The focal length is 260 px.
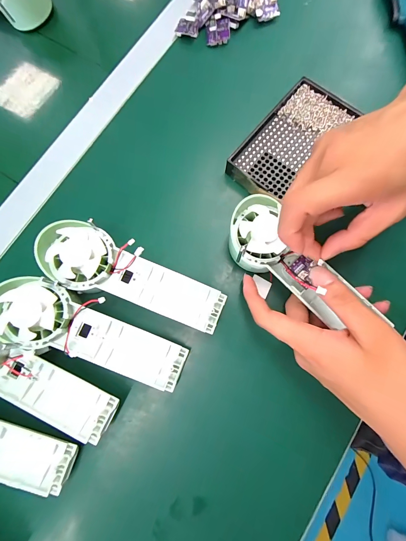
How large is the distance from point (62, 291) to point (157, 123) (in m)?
0.238

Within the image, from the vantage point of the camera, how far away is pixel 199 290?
25.6 centimetres

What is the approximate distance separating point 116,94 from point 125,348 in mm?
298

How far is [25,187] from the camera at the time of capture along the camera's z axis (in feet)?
0.967

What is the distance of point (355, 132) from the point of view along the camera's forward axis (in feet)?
0.585

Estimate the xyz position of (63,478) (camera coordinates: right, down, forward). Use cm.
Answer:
(-12.2, 18.2, 22.7)

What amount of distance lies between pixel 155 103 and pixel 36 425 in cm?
37.5

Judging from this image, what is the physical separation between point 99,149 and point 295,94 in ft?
0.767

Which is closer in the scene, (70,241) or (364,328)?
(364,328)

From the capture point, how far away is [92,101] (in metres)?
0.315

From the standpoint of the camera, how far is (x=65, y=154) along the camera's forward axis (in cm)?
30.1

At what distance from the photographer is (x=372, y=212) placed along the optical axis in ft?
0.642

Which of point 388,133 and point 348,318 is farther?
point 348,318

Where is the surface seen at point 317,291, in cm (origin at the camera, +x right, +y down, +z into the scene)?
(9.1, 1.7, 20.7)

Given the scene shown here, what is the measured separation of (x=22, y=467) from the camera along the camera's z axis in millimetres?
223

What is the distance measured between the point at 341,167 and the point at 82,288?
0.231m

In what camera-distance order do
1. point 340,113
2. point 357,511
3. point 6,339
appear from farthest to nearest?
point 357,511, point 340,113, point 6,339

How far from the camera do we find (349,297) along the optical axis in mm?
202

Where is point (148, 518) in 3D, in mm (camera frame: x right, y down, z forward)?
(-99, 451, 473)

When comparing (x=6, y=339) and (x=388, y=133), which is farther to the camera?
(x=6, y=339)

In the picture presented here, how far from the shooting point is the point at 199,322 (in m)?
0.251

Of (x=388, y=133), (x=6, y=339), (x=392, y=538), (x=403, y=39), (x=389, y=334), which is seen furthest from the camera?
(x=392, y=538)

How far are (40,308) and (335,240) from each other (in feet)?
0.851
